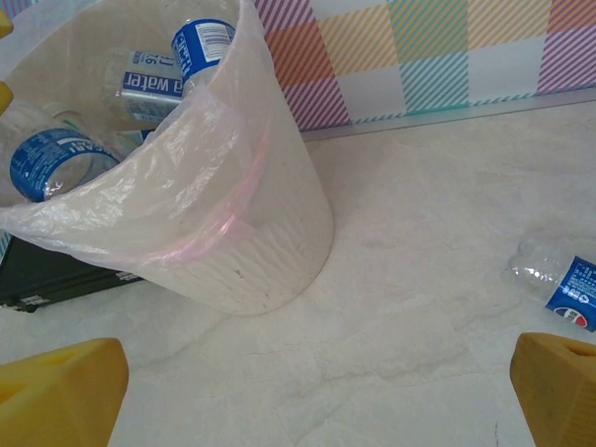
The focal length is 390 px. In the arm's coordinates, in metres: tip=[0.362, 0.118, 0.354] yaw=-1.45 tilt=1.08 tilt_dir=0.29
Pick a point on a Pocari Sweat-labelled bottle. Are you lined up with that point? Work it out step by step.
Pocari Sweat-labelled bottle: pixel (203, 39)
Where the gripper would land if lowered straight down: (425, 444)
Error right in the image ~ -0.102 m
Error up in the image ~ 0.250 m
Image right, in the arm's axes = (cos(yaw), sin(yaw)) = (cos(-1.45), sin(-1.45)) = (0.121, -0.993)
Image up, in the arm's axes = (-sin(yaw), cos(yaw)) = (0.993, 0.121)
Move = error right * image right + error up * image up = -0.102 * (0.121, -0.993) + 0.250 * (0.993, 0.121) = (0.236, 0.132) m
Goal = tip + move = (0.362, 0.118) + (0.236, 0.132) = (0.598, 0.250) m
Distance to move = sqrt(0.236**2 + 0.132**2) = 0.270 m
Lined up (within 0.02 m)? 0.270 >= 0.02, so no
